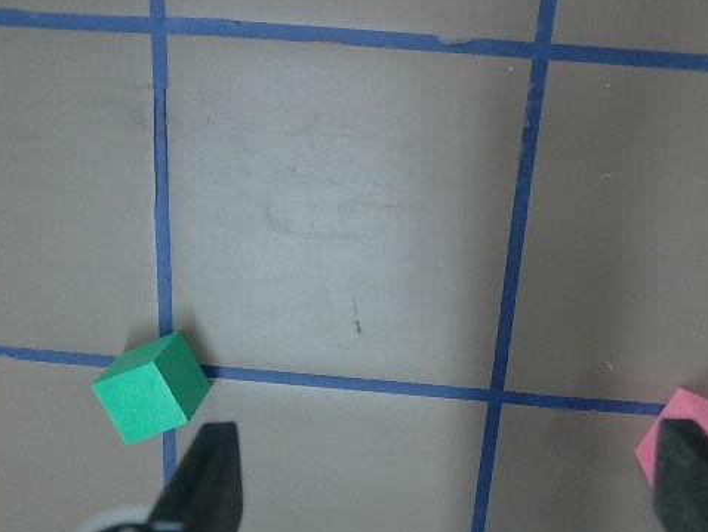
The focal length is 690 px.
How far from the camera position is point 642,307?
0.47 m

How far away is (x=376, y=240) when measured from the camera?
473 millimetres

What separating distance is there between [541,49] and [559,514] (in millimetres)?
342

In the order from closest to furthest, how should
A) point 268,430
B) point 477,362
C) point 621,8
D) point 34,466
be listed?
point 621,8, point 477,362, point 268,430, point 34,466

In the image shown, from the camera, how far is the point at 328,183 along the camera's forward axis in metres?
0.47

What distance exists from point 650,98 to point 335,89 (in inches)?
7.84

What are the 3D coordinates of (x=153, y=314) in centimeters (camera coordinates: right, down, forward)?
(-14.4, 3.5, 51.0)

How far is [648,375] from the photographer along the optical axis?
1.571 feet

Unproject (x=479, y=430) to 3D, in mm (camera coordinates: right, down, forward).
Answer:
(93, 122, 508)

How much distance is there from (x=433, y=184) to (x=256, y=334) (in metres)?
0.17

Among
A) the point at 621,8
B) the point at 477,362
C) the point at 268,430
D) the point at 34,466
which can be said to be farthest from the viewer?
the point at 34,466

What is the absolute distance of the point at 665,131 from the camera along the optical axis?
42.8 cm

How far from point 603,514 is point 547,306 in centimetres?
17.7

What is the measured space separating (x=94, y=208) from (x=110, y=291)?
61 mm

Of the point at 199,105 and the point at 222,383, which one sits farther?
the point at 222,383

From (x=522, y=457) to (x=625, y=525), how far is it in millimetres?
100

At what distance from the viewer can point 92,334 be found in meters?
0.52

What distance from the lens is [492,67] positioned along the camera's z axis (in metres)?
0.43

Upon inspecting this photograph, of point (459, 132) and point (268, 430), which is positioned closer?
point (459, 132)

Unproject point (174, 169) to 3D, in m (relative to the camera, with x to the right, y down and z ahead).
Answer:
(-0.121, -0.065, 0.475)

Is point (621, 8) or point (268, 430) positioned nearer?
point (621, 8)

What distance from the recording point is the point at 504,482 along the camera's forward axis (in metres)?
0.52

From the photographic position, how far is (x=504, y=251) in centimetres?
46.5
